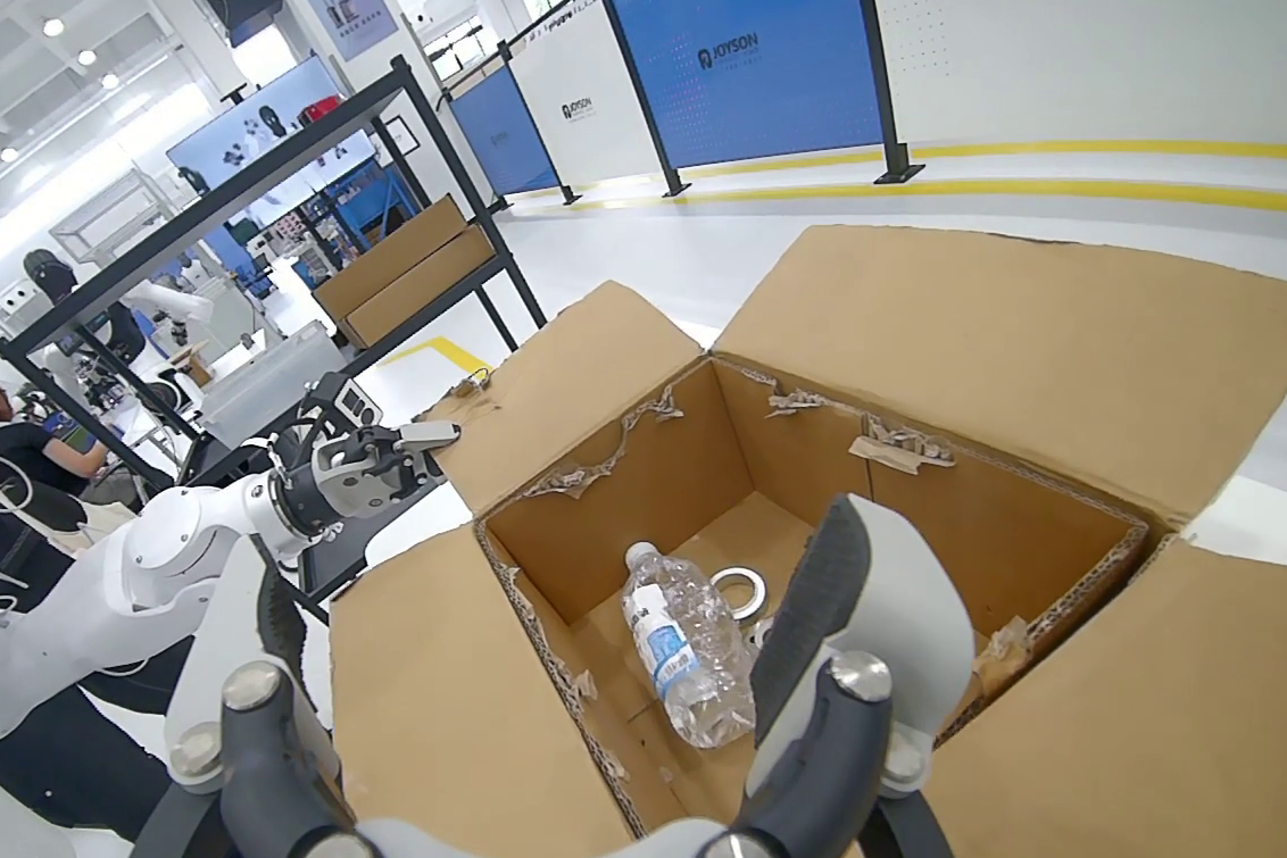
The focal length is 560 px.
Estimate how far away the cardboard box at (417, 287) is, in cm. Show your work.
Real size ≈ 29.9 cm
Edge pixels: (349, 337), (486, 237)
Size in pixels = √((486 - 349)² + (337 - 237)²) = 170 px
Depth = focal length · real size / size in pixels = 560 · 29.9 / 170 = 98.5 cm
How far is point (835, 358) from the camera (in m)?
0.340
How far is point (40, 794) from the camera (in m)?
0.748
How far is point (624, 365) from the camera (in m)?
0.441
